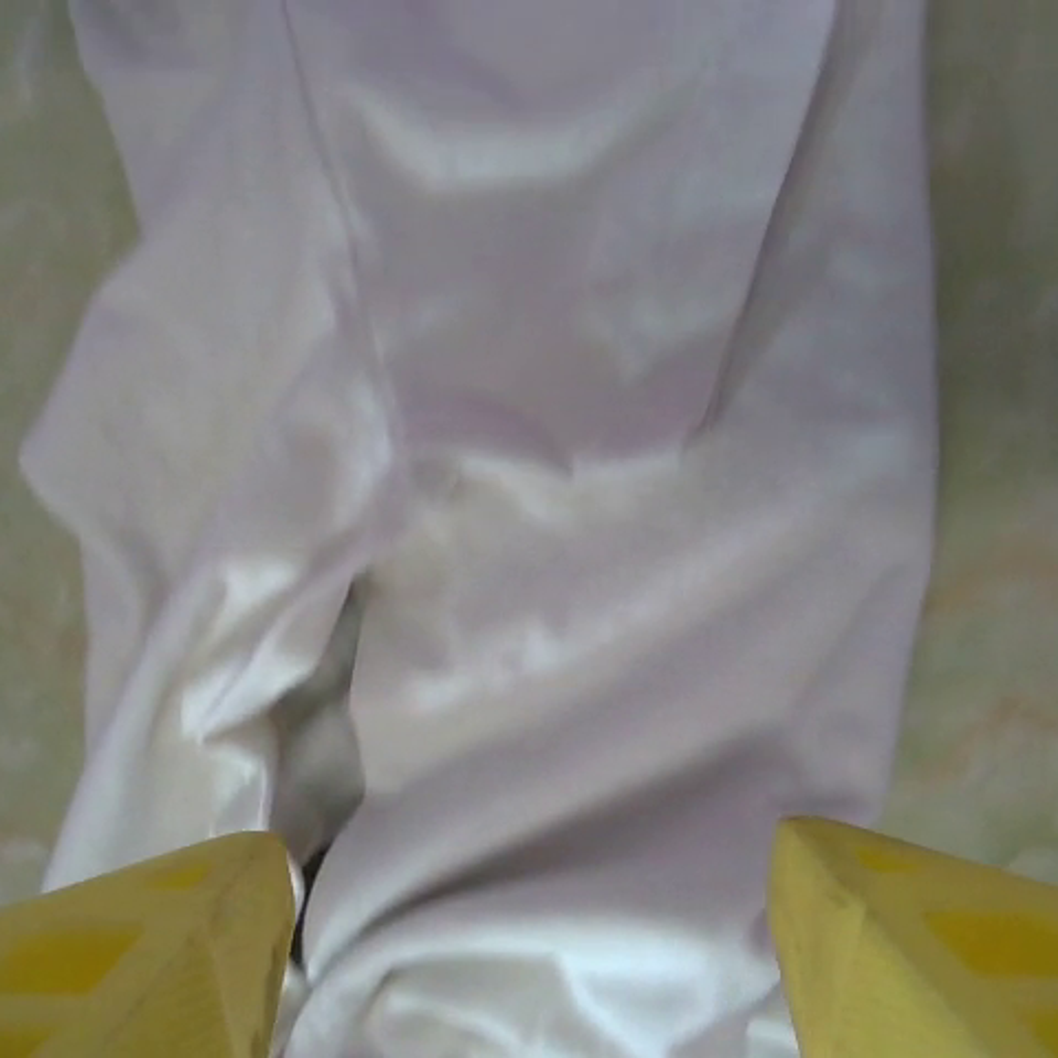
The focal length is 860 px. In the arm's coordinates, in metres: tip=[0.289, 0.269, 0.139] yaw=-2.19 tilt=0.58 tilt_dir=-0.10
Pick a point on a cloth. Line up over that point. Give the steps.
Cloth: pixel (499, 375)
Where the gripper would land: (683, 703)
Offset right in the image ≈ -0.045 m
Offset up in the image ≈ 0.086 m
Image right, in the arm's axes = (cos(yaw), sin(yaw)) = (cos(-2.19), sin(-2.19)) = (-0.580, -0.814)
Image up, in the arm's axes = (-sin(yaw), cos(yaw)) = (0.814, -0.580)
Move = offset right × image right + offset up × image up = -0.045 × (-0.580, -0.814) + 0.086 × (0.814, -0.580) = (0.096, -0.013) m
Target = tip + move = (0.289, 0.269) + (0.096, -0.013) = (0.385, 0.256) m
Length of the move = √(0.096² + (-0.013)²) = 0.097 m
Lined up before moving (within 0.02 m)? 0.097 ≥ 0.02, so no
